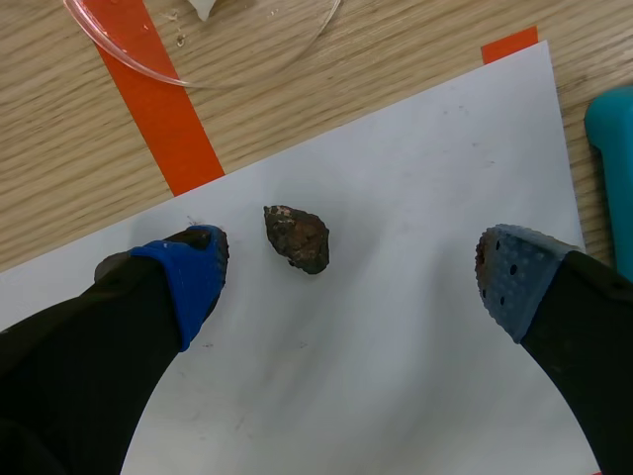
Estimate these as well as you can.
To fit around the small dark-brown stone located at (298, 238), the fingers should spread 2.0 centimetres.
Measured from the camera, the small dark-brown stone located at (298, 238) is 12.5 centimetres away.
